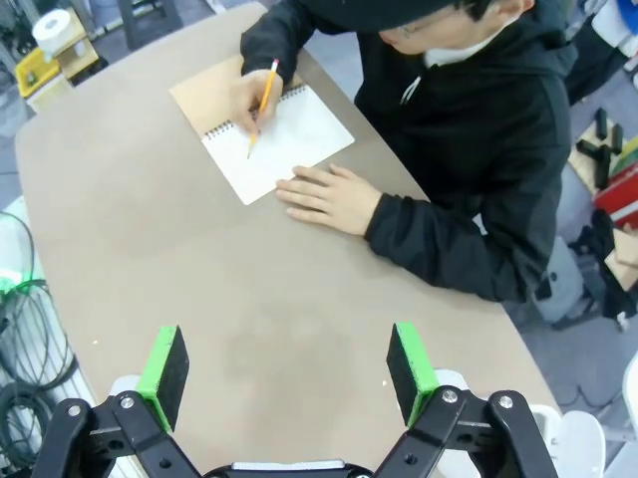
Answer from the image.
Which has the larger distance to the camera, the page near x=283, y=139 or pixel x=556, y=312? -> pixel x=556, y=312
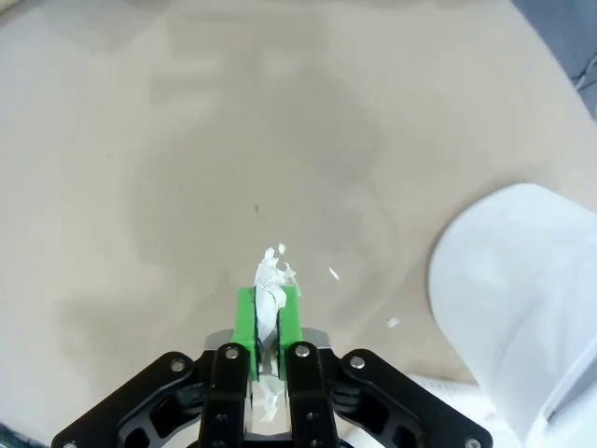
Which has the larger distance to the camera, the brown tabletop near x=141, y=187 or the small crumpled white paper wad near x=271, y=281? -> the brown tabletop
